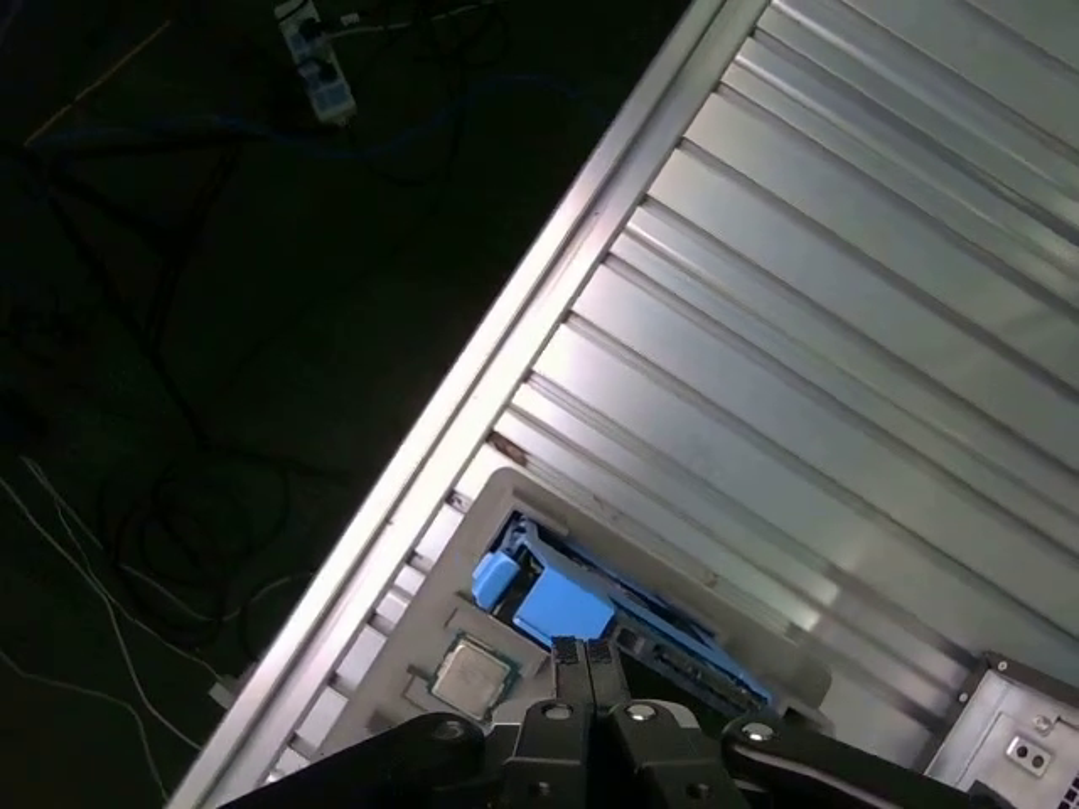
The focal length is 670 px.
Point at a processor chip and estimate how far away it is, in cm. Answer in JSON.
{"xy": [474, 678], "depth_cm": 34.5}
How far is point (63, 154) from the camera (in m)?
0.891
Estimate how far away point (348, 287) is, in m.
1.212
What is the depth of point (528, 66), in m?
1.238
